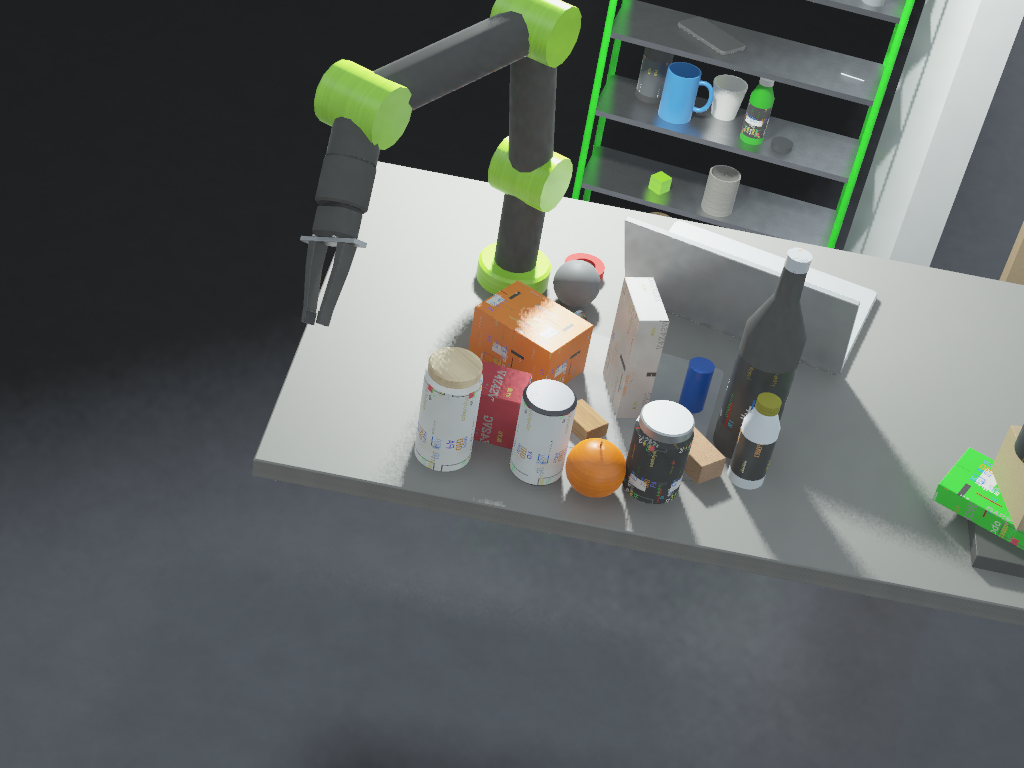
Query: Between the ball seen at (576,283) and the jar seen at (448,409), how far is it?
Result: I get 0.40 metres.
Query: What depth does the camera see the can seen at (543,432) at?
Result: 1.89 metres, roughly.
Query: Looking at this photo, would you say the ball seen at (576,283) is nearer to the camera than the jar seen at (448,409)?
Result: No.
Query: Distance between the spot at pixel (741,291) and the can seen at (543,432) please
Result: About 0.40 metres, straight-line.
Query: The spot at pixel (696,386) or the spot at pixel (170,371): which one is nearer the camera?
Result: Looks like the spot at pixel (696,386).
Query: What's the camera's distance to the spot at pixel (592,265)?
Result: Around 2.22 metres.
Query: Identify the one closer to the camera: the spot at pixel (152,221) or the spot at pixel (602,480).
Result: It's the spot at pixel (602,480).
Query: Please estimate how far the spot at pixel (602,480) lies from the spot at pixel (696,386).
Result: Roughly 0.24 metres.
